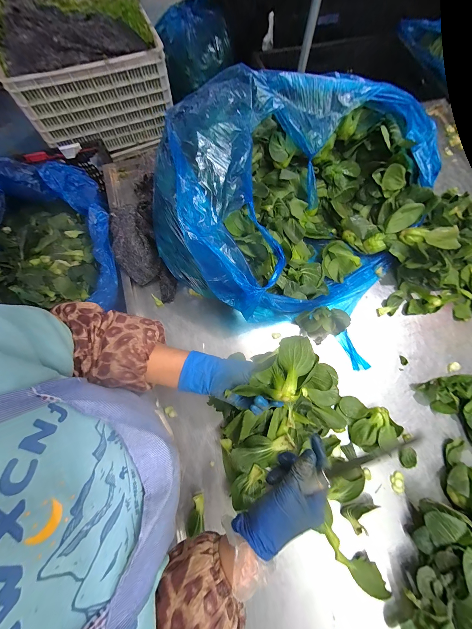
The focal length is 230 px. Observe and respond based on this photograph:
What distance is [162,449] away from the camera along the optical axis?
0.25m

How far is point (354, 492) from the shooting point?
1.451ft

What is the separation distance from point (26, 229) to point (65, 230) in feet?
0.31

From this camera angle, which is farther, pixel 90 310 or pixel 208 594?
pixel 90 310

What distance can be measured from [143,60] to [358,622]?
1.72 metres

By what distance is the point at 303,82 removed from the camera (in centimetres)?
45.4

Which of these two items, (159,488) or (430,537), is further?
(430,537)

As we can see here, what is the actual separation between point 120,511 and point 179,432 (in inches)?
10.88

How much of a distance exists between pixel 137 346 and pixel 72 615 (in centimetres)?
23.3

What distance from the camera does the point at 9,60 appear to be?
81.4 cm

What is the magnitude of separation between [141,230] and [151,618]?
23.63 inches

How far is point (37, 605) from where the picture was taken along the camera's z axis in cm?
14.3

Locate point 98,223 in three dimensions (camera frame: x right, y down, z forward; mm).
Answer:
(-331, -218, 554)

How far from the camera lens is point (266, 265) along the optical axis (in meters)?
0.50

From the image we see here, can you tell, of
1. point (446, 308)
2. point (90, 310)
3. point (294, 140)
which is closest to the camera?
point (90, 310)

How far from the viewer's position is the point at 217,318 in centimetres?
55.2

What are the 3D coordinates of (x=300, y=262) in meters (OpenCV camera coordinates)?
(0.146, -0.119, 0.523)

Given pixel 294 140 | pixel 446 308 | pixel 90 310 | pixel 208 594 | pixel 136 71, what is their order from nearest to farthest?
1. pixel 208 594
2. pixel 90 310
3. pixel 294 140
4. pixel 446 308
5. pixel 136 71

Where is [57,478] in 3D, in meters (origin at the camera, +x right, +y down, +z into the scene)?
(-0.135, 0.124, 0.174)

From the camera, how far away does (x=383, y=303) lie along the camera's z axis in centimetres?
55.2

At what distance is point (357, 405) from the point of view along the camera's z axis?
18.89 inches

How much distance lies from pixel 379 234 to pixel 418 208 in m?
0.09

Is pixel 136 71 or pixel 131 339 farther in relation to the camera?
pixel 136 71
